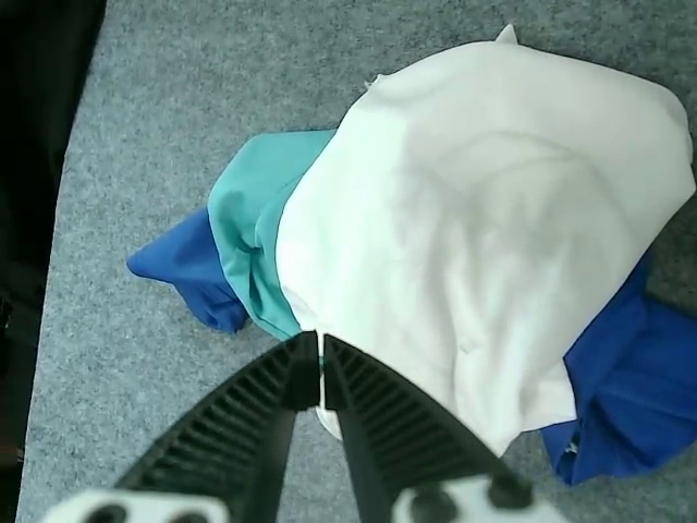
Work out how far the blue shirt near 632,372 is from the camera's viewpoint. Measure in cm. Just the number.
25.0
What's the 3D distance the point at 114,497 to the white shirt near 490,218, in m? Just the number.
0.199
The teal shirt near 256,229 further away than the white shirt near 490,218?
Yes.
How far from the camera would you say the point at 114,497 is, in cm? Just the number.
7.5
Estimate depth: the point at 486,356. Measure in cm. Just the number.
23.5
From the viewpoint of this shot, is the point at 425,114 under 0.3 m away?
Yes.
